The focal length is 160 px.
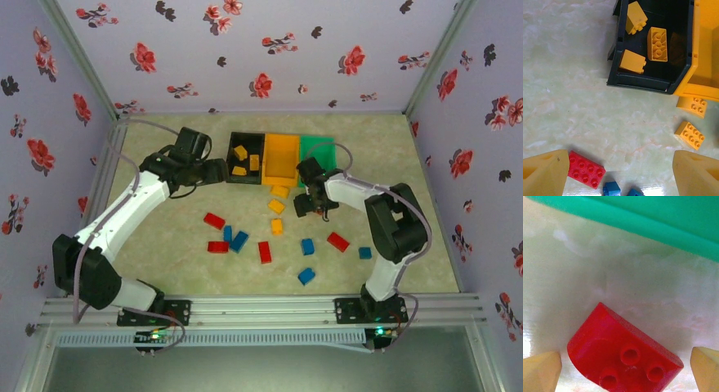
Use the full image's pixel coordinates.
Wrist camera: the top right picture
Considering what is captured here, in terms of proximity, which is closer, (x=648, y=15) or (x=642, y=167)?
(x=642, y=167)

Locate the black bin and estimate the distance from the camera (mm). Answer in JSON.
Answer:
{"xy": [651, 79], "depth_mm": 265}

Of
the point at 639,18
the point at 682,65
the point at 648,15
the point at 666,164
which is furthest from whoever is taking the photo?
the point at 648,15

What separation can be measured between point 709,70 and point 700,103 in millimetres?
86

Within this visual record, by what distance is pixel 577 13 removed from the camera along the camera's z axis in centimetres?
28.9

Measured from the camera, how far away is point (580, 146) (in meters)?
0.27

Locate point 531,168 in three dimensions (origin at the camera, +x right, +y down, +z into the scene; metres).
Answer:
(-0.039, 0.031, 0.069)

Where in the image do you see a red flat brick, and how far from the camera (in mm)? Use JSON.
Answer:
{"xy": [586, 169], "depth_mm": 248}

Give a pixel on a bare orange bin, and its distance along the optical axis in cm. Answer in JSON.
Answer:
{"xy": [717, 45], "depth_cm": 34.6}

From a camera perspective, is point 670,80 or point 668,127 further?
point 668,127

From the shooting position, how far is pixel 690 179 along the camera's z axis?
7.2 centimetres

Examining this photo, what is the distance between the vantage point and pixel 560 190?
82mm

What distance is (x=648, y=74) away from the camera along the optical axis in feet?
1.01

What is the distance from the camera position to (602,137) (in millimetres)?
278

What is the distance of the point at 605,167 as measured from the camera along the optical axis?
0.899 ft

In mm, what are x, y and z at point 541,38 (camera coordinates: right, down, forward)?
(-135, -101, 268)

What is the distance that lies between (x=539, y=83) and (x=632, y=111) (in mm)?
166

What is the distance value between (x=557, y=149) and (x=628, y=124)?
12.7 cm

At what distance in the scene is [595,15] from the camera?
0.976 ft

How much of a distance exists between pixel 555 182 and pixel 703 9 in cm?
36.1
